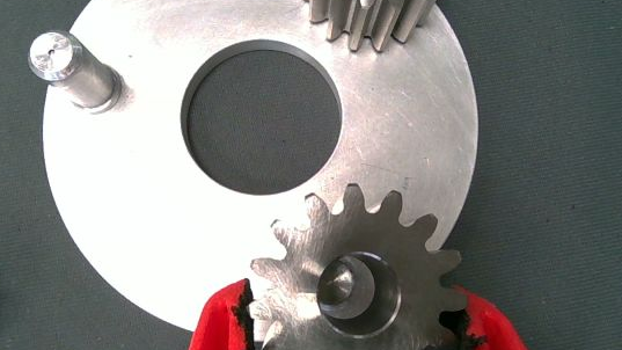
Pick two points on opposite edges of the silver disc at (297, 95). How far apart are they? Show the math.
Physical size: about 13.5 cm
Endpoints: (49, 178), (457, 42)
Size in the image = sqrt((457 - 49)^2 + (178 - 42)^2) = 430 px
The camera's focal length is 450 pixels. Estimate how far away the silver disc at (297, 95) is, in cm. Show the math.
Depth = focal length * physical size / size in the image = 450 * 13.5 / 430 = 14.1 cm
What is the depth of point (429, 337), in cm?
8.0
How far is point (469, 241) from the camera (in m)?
0.143
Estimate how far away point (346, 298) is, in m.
0.082
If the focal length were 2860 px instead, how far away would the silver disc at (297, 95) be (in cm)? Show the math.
Depth = focal length * physical size / size in the image = 2860 * 13.5 / 430 = 89.8 cm
